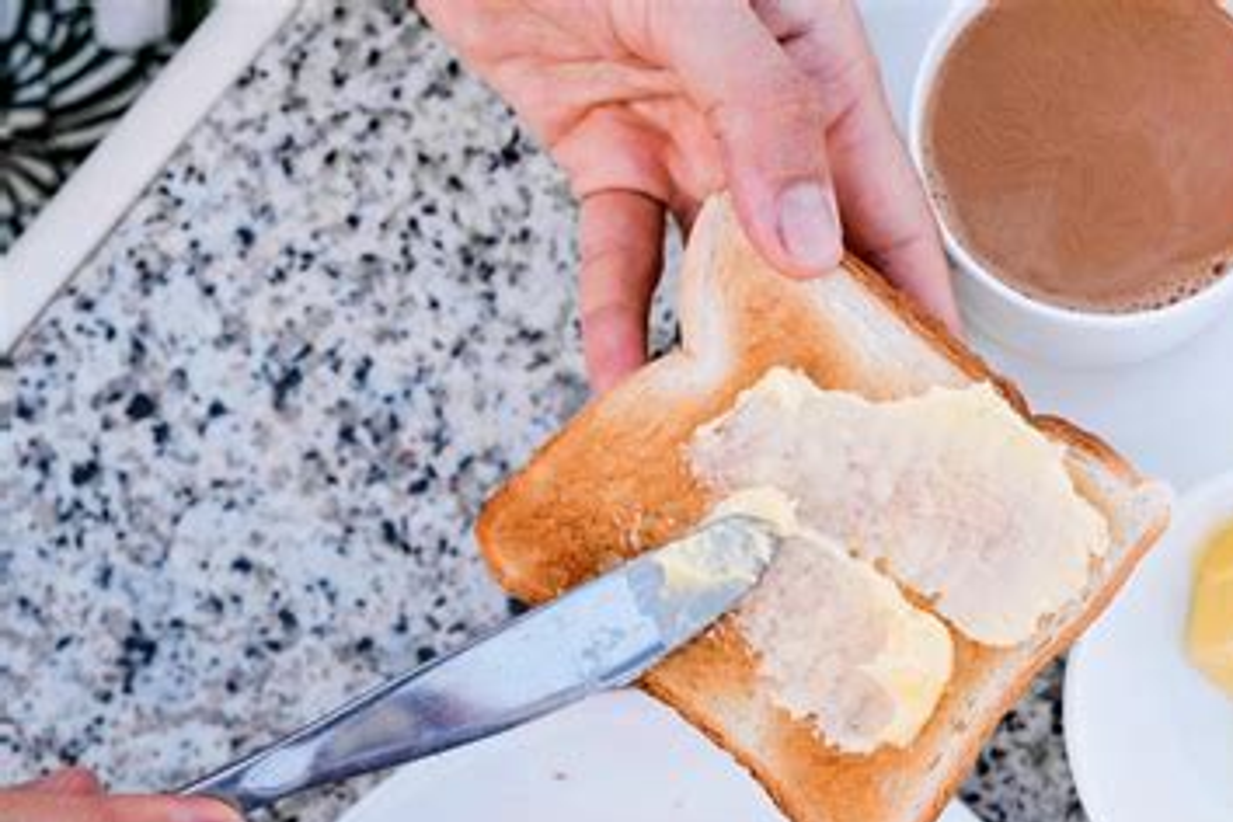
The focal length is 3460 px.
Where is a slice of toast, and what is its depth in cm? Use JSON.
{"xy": [667, 499], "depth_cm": 71.5}
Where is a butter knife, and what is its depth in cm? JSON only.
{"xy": [517, 670], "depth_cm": 70.3}
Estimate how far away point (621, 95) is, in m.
0.787
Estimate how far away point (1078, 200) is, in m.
0.754
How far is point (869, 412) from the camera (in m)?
0.704
